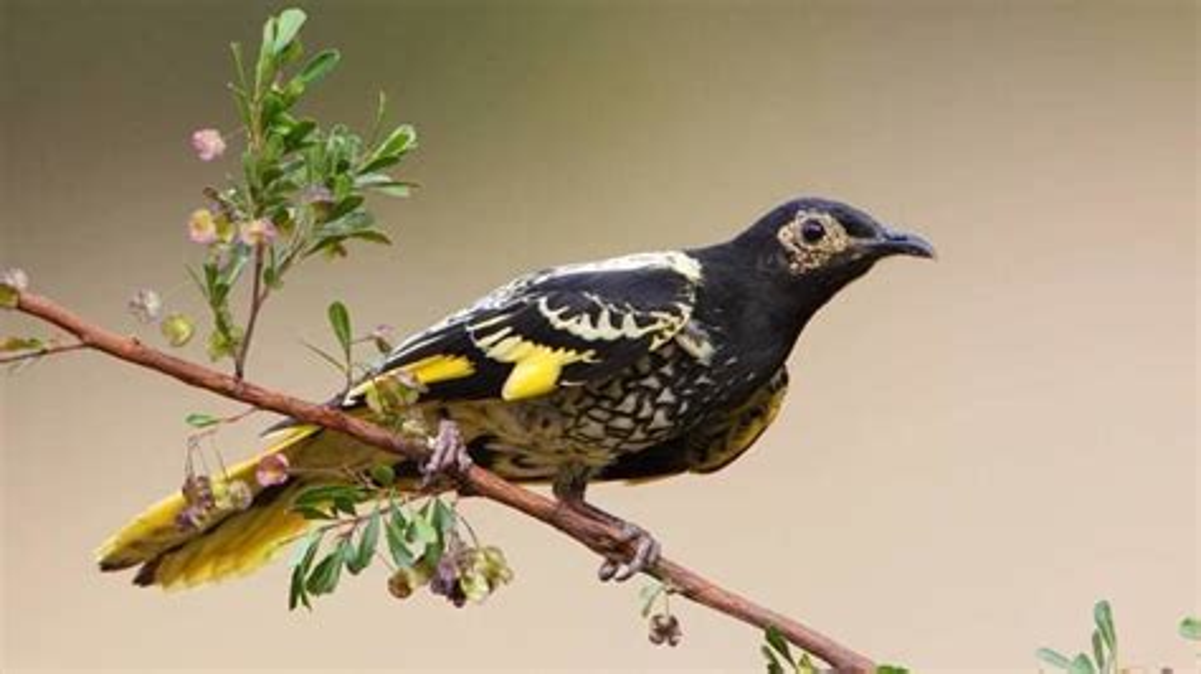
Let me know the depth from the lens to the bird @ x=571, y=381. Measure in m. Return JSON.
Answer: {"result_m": 0.673}
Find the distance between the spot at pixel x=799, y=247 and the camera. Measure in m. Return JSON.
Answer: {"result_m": 0.711}
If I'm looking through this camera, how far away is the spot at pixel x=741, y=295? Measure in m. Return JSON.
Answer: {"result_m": 0.715}
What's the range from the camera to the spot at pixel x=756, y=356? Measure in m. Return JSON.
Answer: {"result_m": 0.707}
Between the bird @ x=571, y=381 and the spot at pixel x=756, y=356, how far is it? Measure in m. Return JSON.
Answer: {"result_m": 0.056}
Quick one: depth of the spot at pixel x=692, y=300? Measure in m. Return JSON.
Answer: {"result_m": 0.704}
